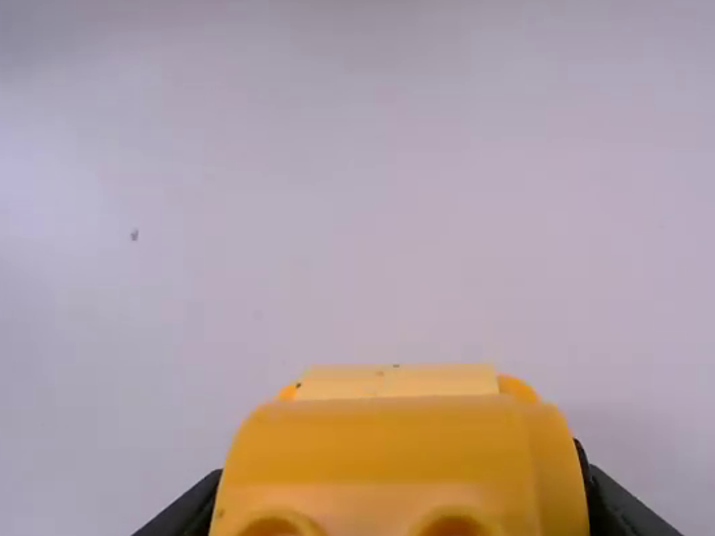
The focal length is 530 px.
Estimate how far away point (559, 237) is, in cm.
14.4
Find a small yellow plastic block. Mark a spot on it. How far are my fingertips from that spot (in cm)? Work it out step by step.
Where the fingertips would meet: pixel (402, 497), depth ≈ 9.5 cm
Small yellow plastic block: pixel (394, 492), depth ≈ 6.5 cm
Ahead = object depth - fingertip depth = 6.5 - 9.5 = -3.0 cm
Right of the fingertips ≈ -0.1 cm
Down from the fingertips ≈ -1.2 cm
Straight-line distance = sqrt(ahead^2 + right^2 + down^2) = sqrt((-3.0)^2 + (-0.1)^2 + (-1.2)^2) = 3.2 cm
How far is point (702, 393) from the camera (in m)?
0.12
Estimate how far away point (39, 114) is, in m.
0.20
